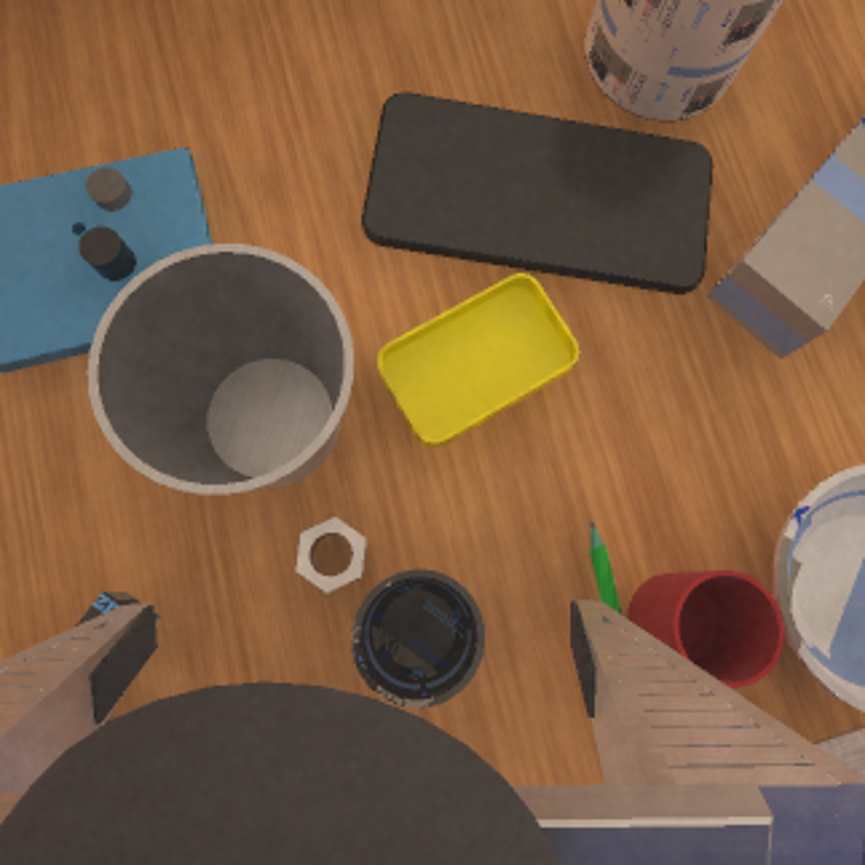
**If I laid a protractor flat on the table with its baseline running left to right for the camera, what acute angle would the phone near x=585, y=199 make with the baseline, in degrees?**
9°

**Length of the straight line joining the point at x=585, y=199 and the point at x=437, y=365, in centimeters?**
10cm

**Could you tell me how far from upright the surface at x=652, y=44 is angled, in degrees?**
0°

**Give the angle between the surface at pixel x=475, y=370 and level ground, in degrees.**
0°

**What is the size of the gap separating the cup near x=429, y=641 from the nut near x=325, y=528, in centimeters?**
1cm

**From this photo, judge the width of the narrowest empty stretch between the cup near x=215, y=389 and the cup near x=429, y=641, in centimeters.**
5cm

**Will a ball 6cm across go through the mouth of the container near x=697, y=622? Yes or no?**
No

